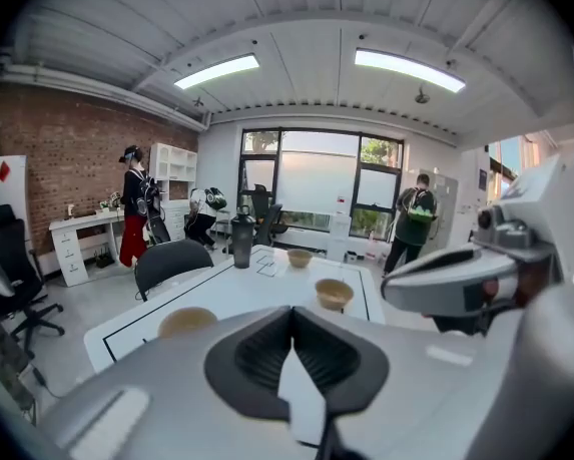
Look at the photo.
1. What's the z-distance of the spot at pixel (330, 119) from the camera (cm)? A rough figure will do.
250
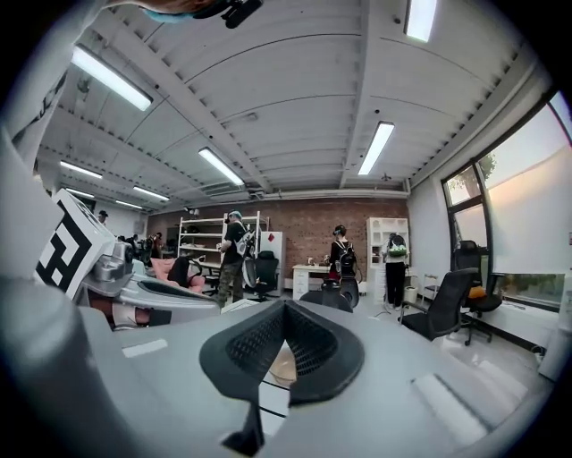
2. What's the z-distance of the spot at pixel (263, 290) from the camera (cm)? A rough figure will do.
238
